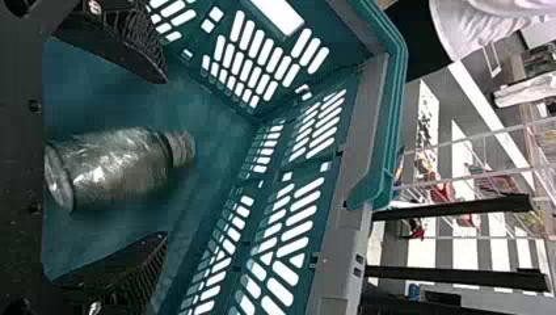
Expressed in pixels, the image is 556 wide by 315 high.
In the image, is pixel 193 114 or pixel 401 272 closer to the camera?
pixel 193 114

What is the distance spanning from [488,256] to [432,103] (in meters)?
1.755

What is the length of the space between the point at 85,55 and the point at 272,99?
0.222m

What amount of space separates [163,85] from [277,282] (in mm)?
285

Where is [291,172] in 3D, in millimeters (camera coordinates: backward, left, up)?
(-293, -10, -17)

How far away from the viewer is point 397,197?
198.9 centimetres

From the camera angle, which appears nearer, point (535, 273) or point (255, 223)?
point (255, 223)

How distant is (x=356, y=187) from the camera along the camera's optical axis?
0.674ft

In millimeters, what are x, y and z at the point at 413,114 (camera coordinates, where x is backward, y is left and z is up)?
(-2749, -1274, 401)

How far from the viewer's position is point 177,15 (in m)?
0.320

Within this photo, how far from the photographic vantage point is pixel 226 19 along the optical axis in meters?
0.307

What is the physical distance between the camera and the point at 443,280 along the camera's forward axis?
1232 millimetres

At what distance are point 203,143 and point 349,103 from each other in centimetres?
20.9

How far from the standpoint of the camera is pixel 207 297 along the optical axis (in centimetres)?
27.0

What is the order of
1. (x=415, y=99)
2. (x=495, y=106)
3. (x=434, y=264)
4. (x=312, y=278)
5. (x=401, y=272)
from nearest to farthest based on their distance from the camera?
(x=312, y=278) < (x=401, y=272) < (x=434, y=264) < (x=415, y=99) < (x=495, y=106)

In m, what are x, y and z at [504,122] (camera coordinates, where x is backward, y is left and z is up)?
(-4.696, -3.695, 0.558)

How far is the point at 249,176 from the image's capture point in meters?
0.356

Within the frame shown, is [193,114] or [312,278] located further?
[193,114]

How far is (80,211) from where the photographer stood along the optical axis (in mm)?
286

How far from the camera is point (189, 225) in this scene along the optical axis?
1.155ft

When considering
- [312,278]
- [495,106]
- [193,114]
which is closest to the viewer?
[312,278]

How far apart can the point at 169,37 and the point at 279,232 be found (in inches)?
10.88

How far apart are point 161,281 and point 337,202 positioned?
0.232m
